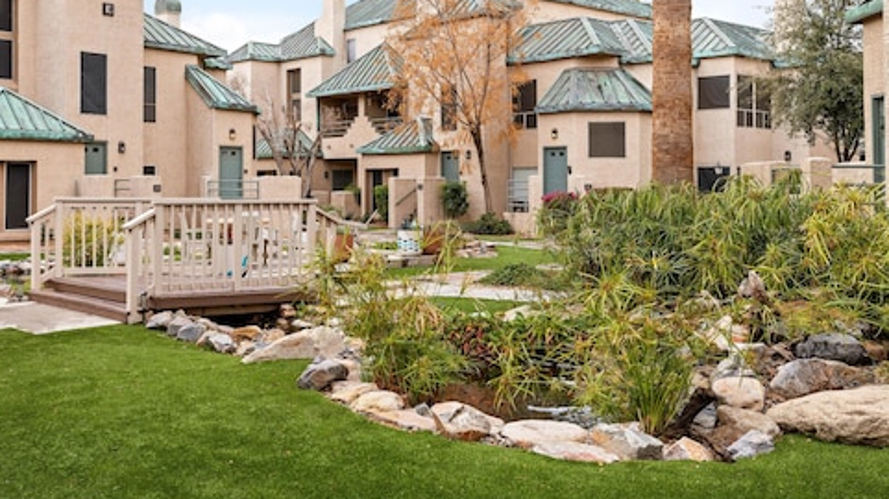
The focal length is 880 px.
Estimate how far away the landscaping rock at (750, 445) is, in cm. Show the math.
Opposite edges: (725, 452), (773, 438)
Physical size ~ 30.7 cm
Size in the image = sqrt((773 - 725)**2 + (452 - 438)**2) = 50 px
Depth = focal length * physical size / size in the image = 880 * 30.7 / 50 = 540.3 cm
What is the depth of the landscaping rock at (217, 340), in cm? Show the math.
Opposite edges: (199, 338), (236, 348)
Physical size ~ 37.8 cm
Size in the image = sqrt((236 - 199)**2 + (348 - 338)**2) = 38 px
Depth = focal length * physical size / size in the image = 880 * 37.8 / 38 = 875.4 cm
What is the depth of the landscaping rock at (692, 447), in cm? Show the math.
Opposite edges: (662, 452), (715, 455)
Physical size ~ 32.8 cm
Size in the image = sqrt((715 - 662)**2 + (455 - 452)**2) = 53 px
Depth = focal length * physical size / size in the image = 880 * 32.8 / 53 = 544.6 cm
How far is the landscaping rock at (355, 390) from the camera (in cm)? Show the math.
Opposite edges: (328, 395), (377, 388)
Physical size ~ 38.7 cm
Size in the image = sqrt((377 - 328)**2 + (395 - 388)**2) = 49 px
Depth = focal length * physical size / size in the image = 880 * 38.7 / 49 = 695.0 cm
